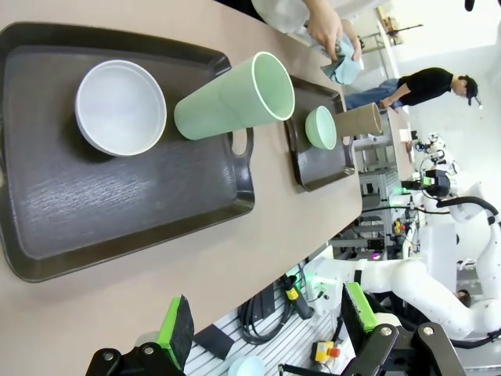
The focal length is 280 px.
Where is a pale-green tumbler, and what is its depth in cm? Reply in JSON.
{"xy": [253, 94], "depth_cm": 32.1}
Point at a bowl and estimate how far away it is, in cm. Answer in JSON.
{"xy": [120, 109], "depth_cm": 33.5}
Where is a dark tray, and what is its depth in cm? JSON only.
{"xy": [81, 207], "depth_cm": 29.7}
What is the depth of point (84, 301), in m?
0.288
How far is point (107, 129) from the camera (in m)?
0.318
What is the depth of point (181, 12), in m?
0.469
